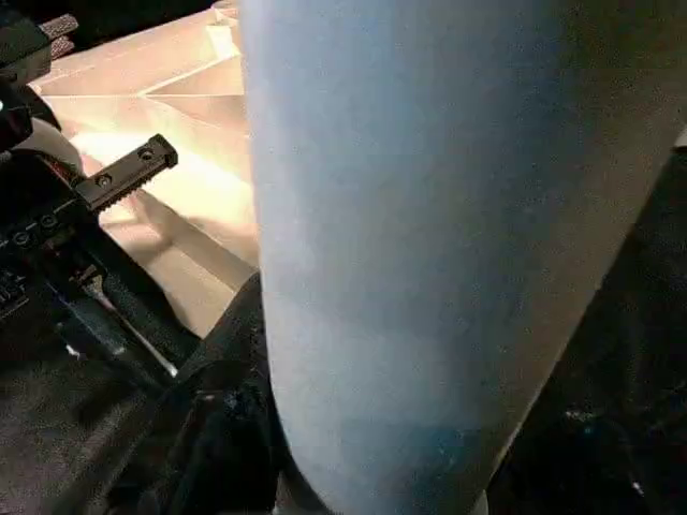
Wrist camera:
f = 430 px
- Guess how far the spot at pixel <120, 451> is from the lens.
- It's about 188 mm away.
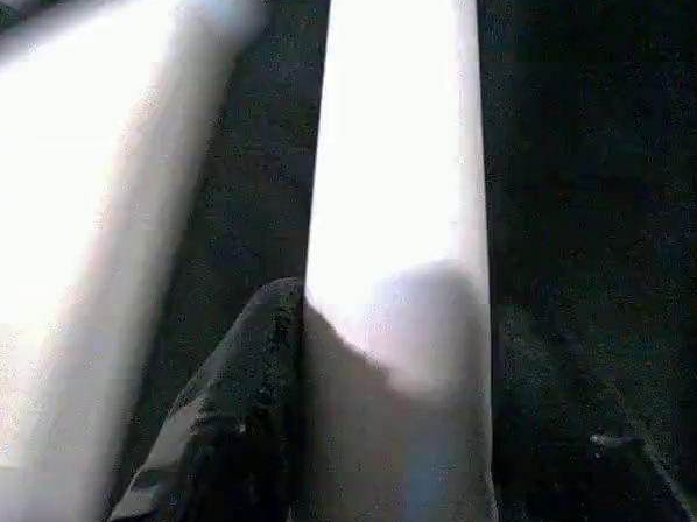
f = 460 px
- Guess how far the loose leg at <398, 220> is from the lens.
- It's about 92 mm away.
